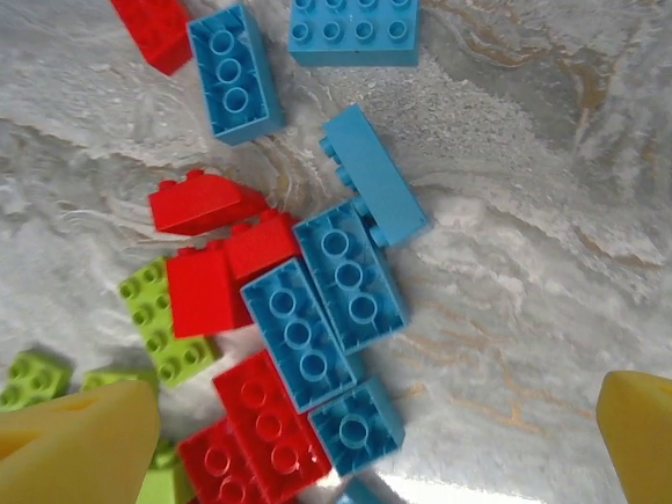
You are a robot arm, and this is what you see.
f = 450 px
Input: Measured against the light blue brick near (286, 312), does the lime green brick near (179, 358) sit left or right in the frame? Format: JSON
Output: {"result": "left"}
Input: Based on the photo, is the light blue brick near (286, 312) too wide to grip with fingers that open to 0.01 metres? Format: JSON
Output: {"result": true}
